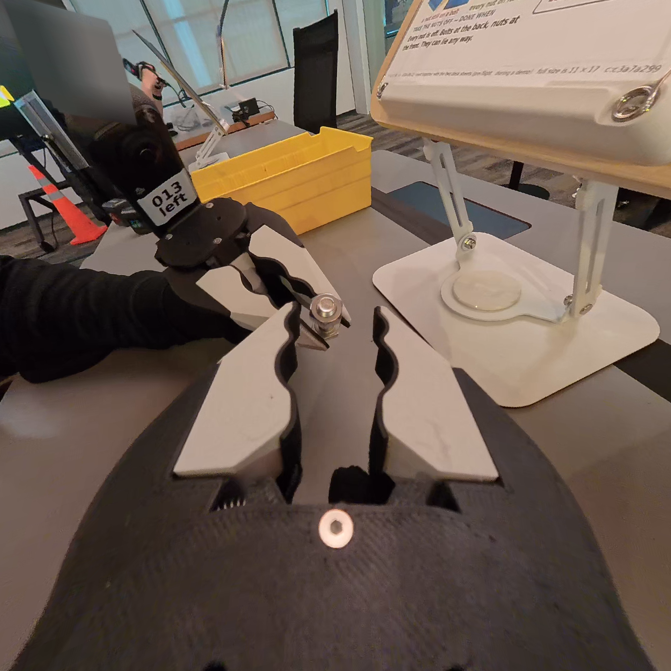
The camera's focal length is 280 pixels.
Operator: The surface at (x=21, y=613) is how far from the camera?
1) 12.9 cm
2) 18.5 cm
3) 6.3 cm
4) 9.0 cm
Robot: 2)
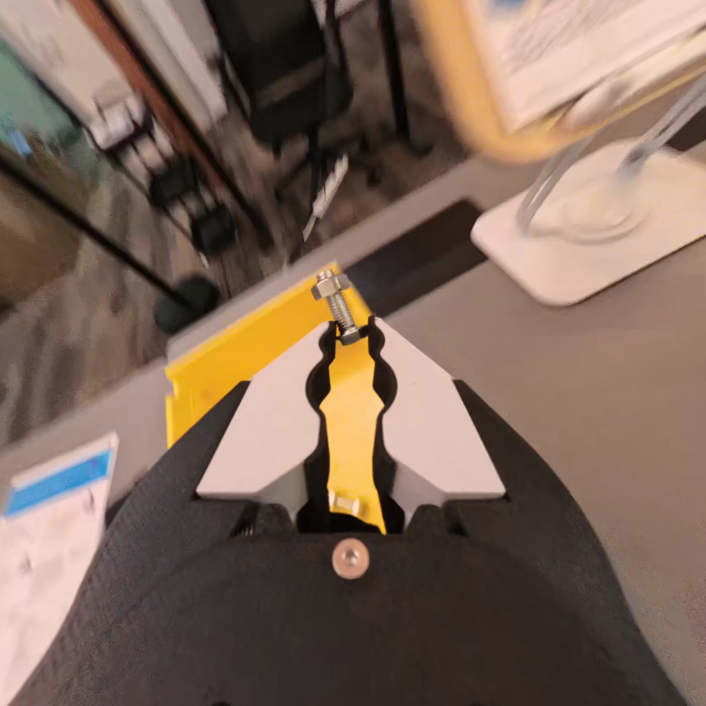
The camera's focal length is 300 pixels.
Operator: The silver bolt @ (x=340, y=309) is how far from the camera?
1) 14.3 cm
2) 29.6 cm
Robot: 1)
